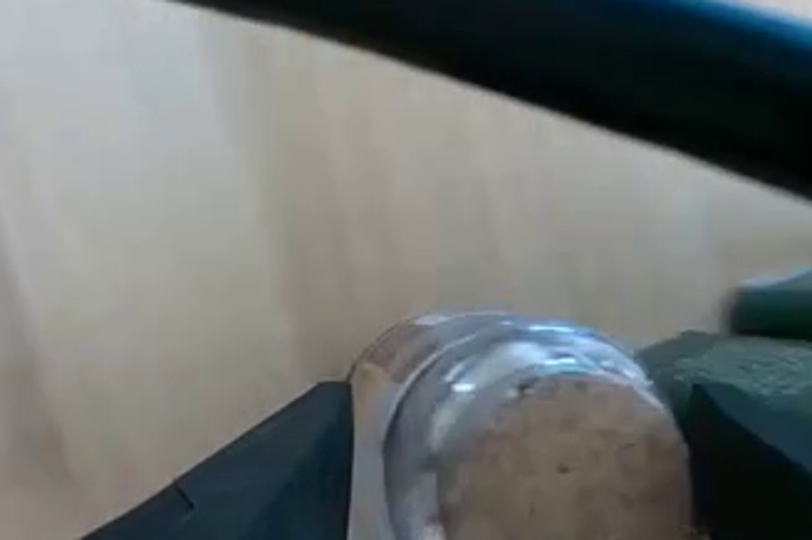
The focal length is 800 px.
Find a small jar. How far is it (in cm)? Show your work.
Position in the image: (521, 452)
Endpoints: (366, 483), (686, 457)
Size in pixels = √((686 - 366)² + (483 - 457)²) = 321 px
Real size ≈ 4.1 cm
Distance = focal length · real size / size in pixels = 800 · 4.1 / 321 = 10.2 cm
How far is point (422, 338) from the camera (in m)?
0.122
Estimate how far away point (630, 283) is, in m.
0.159
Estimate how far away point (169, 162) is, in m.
0.136
